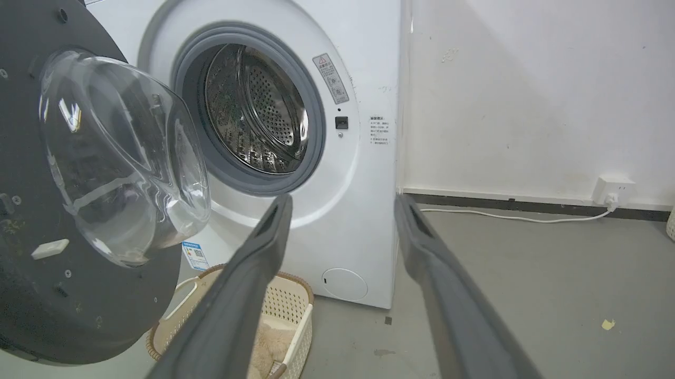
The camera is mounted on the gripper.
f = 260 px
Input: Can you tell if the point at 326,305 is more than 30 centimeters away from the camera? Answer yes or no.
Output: Yes
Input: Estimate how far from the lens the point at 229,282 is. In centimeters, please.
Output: In this image, the depth of the point at 229,282 is roughly 7.1 centimeters.
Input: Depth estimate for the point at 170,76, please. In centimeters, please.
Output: The point at 170,76 lies at roughly 51.2 centimeters from the camera.
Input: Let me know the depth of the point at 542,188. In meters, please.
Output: The point at 542,188 has a depth from the camera of 0.902 meters.
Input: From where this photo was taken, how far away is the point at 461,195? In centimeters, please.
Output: The point at 461,195 is at a depth of 99.7 centimeters.
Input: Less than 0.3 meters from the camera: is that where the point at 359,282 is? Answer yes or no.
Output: No
